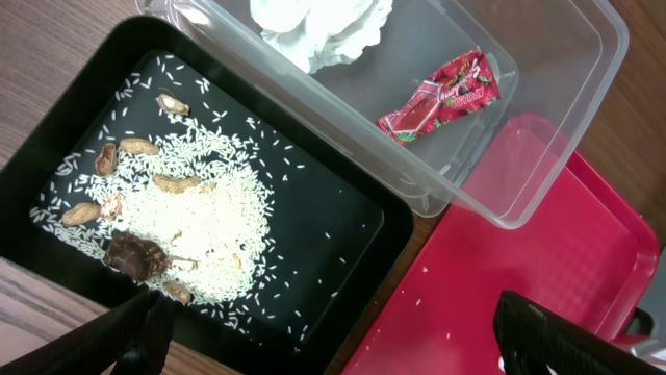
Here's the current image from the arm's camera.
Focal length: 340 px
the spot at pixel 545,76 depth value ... 0.31m.
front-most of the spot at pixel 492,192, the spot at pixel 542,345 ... The spot at pixel 542,345.
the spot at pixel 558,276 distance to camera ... 0.39m.
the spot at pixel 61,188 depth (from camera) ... 0.25m.
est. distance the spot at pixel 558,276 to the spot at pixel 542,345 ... 0.39m.
